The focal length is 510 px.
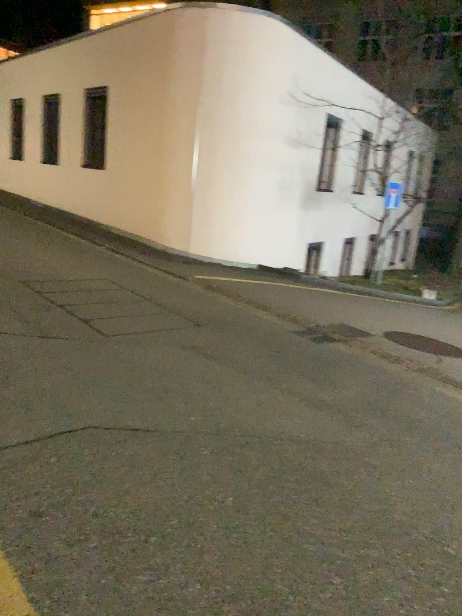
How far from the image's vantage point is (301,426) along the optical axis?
361 cm

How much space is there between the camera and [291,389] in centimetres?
422

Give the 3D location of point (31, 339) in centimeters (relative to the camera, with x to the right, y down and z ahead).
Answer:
(-173, 33, 443)

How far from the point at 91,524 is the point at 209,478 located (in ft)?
2.34

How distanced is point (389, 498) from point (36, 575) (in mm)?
1876

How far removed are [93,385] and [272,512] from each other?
5.71ft

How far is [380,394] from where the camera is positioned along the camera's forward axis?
438 cm

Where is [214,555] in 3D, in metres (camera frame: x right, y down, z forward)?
(-0.07, 1.12, 2.24)

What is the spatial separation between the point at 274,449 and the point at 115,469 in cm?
101

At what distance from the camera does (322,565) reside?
7.48ft

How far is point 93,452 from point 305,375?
224 cm

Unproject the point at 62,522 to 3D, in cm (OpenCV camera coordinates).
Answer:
(-76, 100, 231)

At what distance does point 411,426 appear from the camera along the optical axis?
3.85 meters

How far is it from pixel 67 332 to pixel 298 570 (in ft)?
10.6

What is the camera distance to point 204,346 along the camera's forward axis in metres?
4.94

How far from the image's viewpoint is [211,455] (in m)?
3.06

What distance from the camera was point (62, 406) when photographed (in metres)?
3.36

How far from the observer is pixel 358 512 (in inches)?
106
